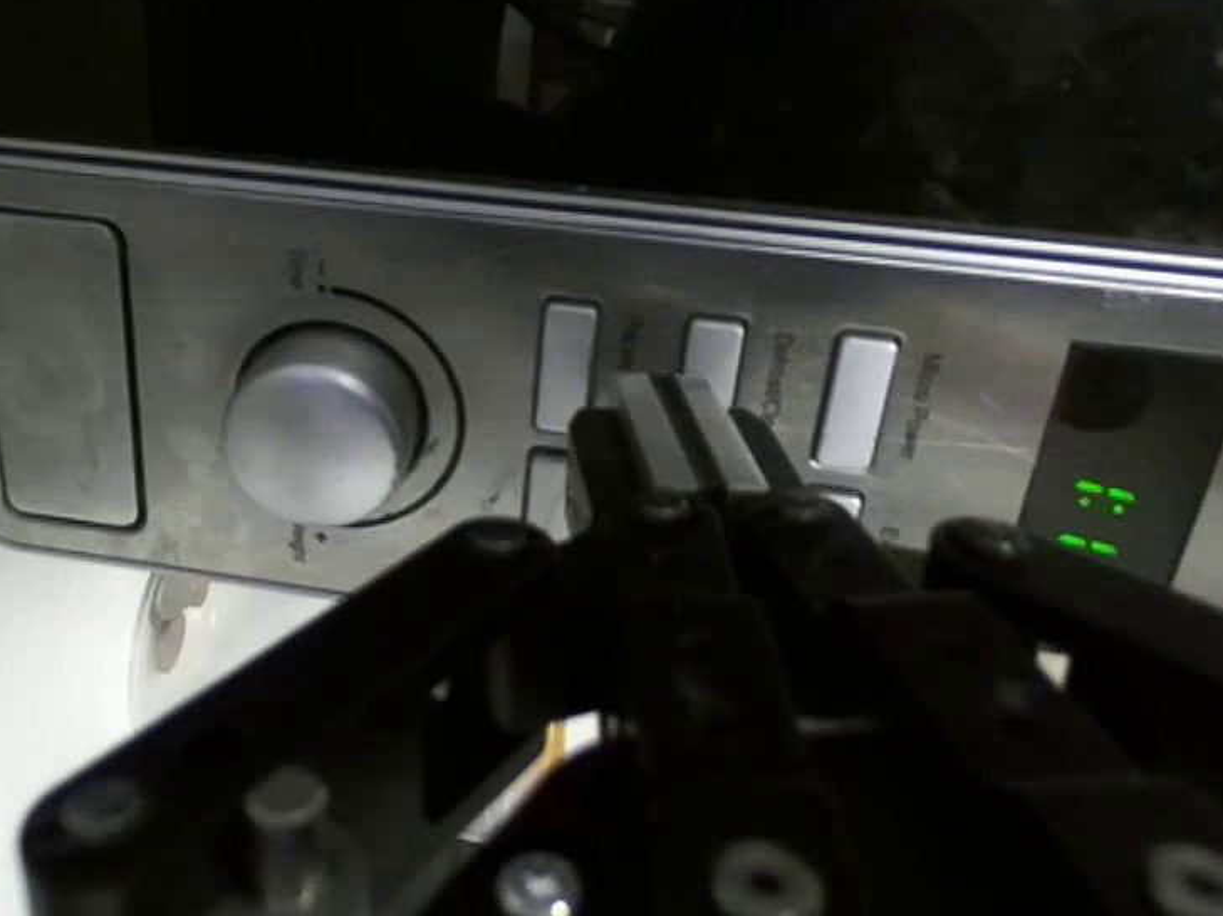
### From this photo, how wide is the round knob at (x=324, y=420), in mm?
I'd say 31 millimeters.

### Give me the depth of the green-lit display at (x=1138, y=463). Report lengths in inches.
Roughly 7.1 inches from the viewpoint.

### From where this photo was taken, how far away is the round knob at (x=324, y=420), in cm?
Roughly 19.4 centimeters.

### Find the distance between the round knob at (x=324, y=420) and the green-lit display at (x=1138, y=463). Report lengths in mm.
Approximately 121 millimeters.

